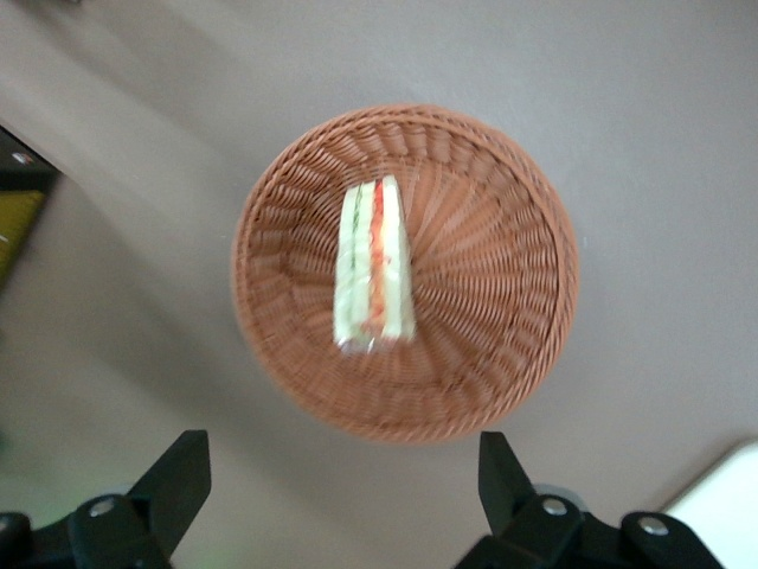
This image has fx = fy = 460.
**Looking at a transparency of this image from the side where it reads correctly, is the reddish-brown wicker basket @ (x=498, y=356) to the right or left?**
Right

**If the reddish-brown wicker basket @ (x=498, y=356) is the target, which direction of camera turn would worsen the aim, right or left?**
Left

